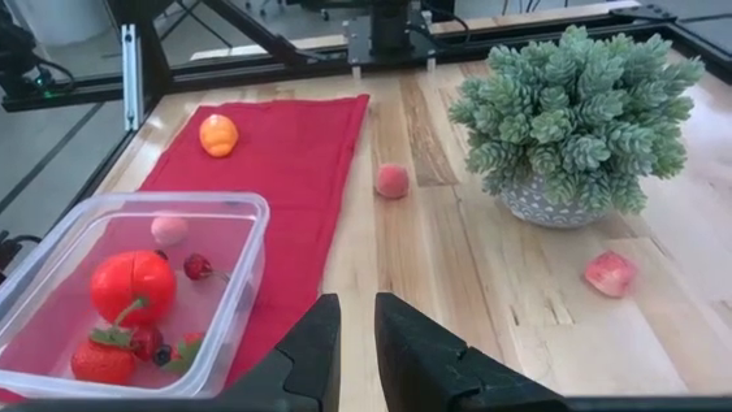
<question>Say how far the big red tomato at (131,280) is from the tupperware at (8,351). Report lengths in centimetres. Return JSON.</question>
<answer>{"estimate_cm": 8.7}</answer>
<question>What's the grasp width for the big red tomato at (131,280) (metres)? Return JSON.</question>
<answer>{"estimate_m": 0.058}</answer>
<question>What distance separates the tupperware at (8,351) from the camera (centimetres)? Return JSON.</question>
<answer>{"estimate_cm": 27.1}</answer>
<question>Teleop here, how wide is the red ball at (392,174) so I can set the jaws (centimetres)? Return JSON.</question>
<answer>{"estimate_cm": 3.0}</answer>
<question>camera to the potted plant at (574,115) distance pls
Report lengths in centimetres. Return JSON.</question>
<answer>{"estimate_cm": 26.4}</answer>
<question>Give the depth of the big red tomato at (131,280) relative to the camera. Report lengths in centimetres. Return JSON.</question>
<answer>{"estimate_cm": 29.6}</answer>
